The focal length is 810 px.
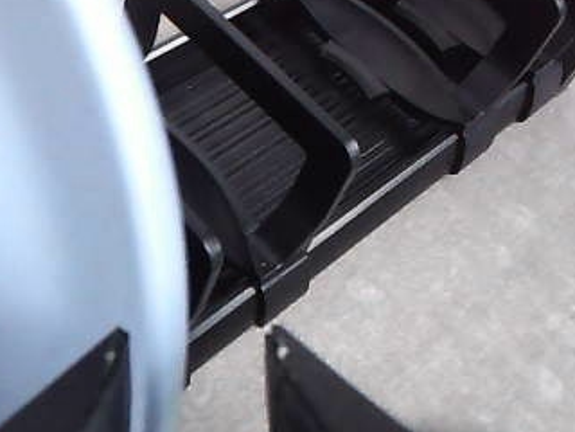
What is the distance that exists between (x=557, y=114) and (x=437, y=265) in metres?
0.111

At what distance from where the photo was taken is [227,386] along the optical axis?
0.279 m

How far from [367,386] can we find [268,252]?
0.059 metres

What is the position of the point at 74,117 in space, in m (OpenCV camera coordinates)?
(-0.034, -0.016, 0.129)

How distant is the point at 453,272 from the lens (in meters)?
0.327

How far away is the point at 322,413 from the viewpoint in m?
0.100

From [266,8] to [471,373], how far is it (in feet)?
0.570

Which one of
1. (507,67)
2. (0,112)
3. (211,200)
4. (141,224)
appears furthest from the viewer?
(507,67)

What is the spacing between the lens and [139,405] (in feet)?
0.393

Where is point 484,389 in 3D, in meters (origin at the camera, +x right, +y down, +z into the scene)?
(0.069, 0.062, 0.303)

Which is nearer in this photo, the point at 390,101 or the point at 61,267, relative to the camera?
the point at 61,267

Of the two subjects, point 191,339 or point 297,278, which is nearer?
point 191,339

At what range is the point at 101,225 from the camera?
13.7 centimetres

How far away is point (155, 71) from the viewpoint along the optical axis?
0.313 m

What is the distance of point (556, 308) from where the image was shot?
1.078 ft

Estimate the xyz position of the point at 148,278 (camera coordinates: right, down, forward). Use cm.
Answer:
(-1.9, 0.9, 11.2)

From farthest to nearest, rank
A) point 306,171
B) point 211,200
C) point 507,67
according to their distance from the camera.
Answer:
point 507,67
point 211,200
point 306,171

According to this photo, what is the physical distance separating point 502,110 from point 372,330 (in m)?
0.116

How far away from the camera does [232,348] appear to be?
0.945 feet

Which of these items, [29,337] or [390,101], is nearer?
[29,337]

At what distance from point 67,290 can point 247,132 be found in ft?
0.576

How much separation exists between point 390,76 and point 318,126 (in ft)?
0.377

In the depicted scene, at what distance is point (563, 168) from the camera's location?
0.370m
